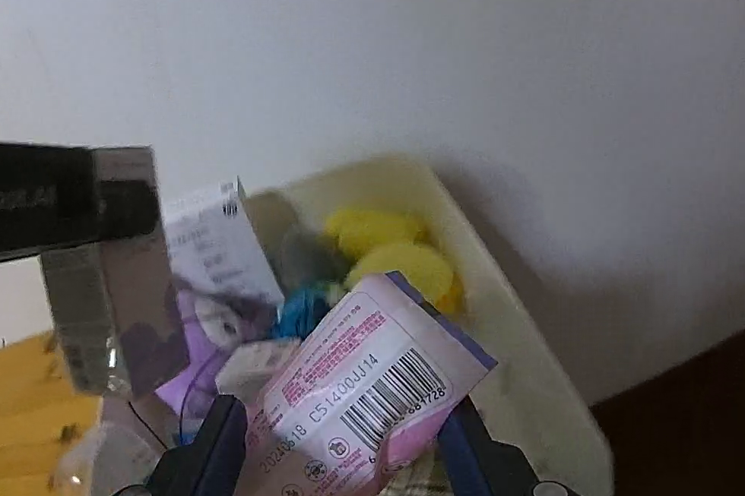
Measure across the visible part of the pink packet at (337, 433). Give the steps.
Actual span: about 4.1 cm
Edges: (274, 376), (388, 480)
Span in pixels = sqrt((388 - 274)^2 + (480 - 376)^2) = 154 px
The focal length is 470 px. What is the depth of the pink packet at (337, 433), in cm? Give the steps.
Distance from the camera = focal length * actual span / span in pixels = 470 * 4.1 / 154 = 12.5 cm
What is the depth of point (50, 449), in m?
0.358
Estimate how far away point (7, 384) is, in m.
0.439
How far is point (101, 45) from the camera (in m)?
0.309
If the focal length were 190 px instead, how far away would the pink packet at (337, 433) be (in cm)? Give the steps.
Distance from the camera = focal length * actual span / span in pixels = 190 * 4.1 / 154 = 5.1 cm
